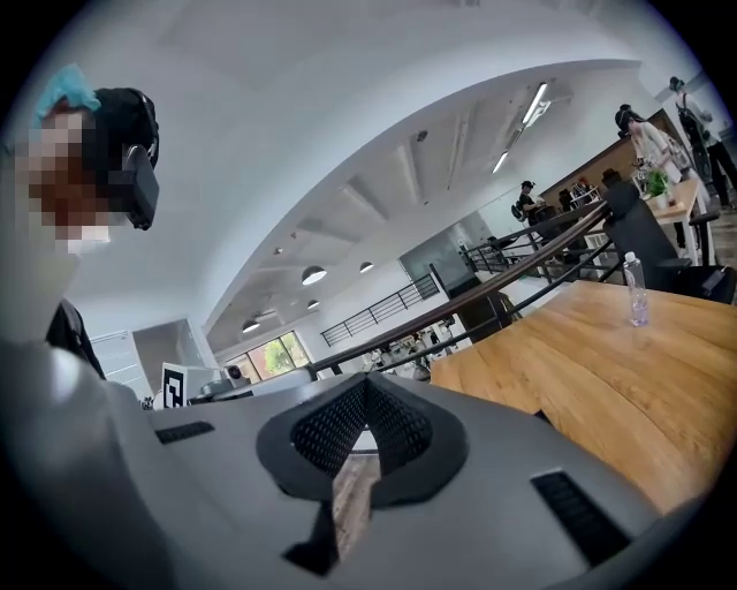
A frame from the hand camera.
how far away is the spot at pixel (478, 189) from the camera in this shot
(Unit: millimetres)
Depth: 4756 mm.

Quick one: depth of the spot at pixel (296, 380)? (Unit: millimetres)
146 mm or so.

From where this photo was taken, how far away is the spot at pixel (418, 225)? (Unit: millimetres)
It's roughly 5402 mm from the lens.

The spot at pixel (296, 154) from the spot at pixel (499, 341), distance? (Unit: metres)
About 1.779 m.

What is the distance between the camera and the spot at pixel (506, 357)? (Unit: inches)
Somewhere near 22.9 in.

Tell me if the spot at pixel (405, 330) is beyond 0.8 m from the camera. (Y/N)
Y

